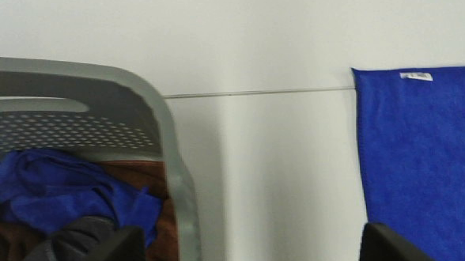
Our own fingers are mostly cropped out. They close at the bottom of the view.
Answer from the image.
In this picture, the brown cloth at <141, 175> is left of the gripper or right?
left
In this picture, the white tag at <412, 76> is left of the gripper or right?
right
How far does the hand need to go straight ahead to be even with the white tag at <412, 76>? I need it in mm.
343 mm
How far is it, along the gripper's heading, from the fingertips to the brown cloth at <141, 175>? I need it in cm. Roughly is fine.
26 cm
